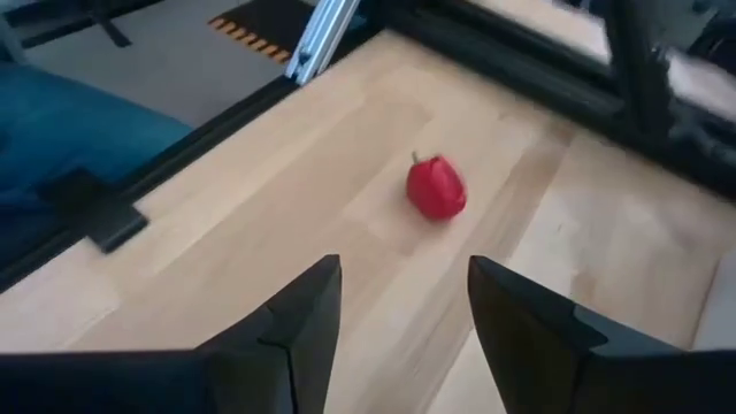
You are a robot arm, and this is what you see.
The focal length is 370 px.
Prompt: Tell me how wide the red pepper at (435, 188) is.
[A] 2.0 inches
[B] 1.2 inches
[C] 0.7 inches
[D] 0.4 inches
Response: [B]

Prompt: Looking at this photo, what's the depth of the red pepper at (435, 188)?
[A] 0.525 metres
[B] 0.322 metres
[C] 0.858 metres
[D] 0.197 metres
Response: [D]

